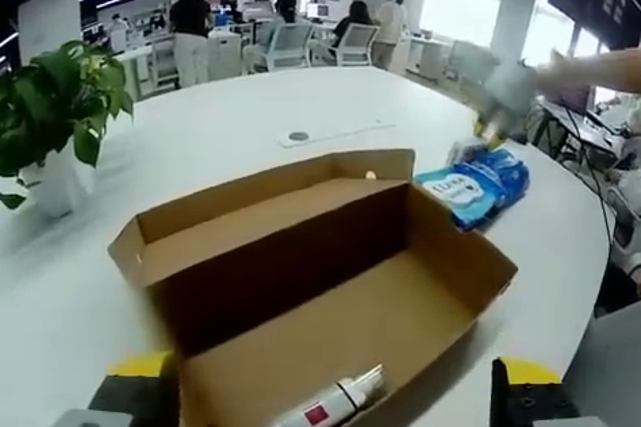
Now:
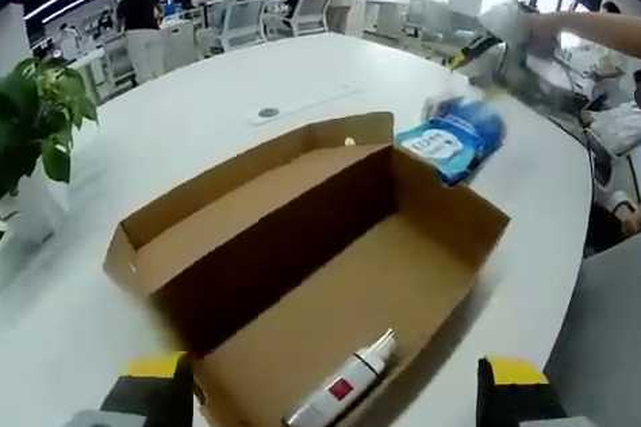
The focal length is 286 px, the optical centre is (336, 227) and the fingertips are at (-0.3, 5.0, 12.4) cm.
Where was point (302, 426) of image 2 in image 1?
out of view
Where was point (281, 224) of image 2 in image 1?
[288, 244]
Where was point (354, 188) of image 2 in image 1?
[367, 220]
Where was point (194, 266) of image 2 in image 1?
[193, 268]
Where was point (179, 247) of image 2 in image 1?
[185, 249]
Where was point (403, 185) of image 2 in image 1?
[416, 224]
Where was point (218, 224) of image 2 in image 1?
[227, 234]
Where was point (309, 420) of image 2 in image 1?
out of view
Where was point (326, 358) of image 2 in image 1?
[311, 380]
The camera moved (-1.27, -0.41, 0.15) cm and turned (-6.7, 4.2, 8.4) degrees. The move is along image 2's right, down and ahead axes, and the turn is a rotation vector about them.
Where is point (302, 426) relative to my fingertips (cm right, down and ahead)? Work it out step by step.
Same point in image 1: out of view, so can't triangulate
Estimated depth ≈ 17.2 cm
Right of the camera ≈ -2.5 cm
Down from the camera ≈ 14.7 cm
From the fingertips = (right, down, depth) - fingertips = (-2.5, 14.7, 17.2) - (-0.3, 5.0, 12.4) = (-2.2, 9.7, 4.8) cm
Between the fingers? no
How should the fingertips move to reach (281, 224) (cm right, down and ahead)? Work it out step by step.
Same point in image 1: (288, 244)
Lens distortion: small
Corrected for the turn = (288, 244) rotated by (6.7, -4.2, -8.4) degrees = (267, 219)
Shift in x = 267 - 281 = -14 px
Pixels from centre = 267 - 336 = -69 px
Depth = (focal length × move right - pixels from centre × move ahead) / shift = (286 × (-1.27) - (-69) × 0.15) / (-14) = (-363.22 - (-10.35)) / (-14) = -352.87 / (-14) = 25.2 cm
Right of the camera = (x - centre x) × depth / focal length = (281 - 336) × 25.2 / 286 = -4.8 cm
Down from the camera = (y - centre y) × depth / focal length = (224 - 227) × 25.2 / 286 = -0.3 cm
From the fingertips = (right, down, depth) - fingertips = (-4.8, -0.3, 25.2) - (-0.3, 5.0, 12.4) = (-4.5, -5.3, 12.8) cm
Between the fingers? no
